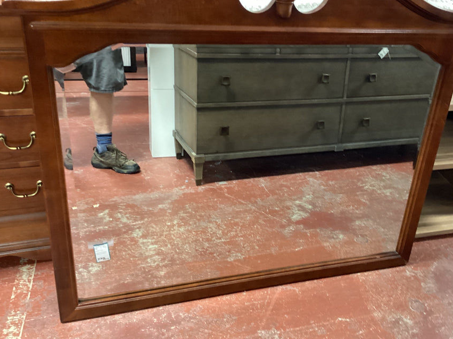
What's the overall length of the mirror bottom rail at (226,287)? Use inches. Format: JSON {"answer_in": 36.5}
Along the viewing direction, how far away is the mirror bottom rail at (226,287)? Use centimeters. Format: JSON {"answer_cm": 170.9}
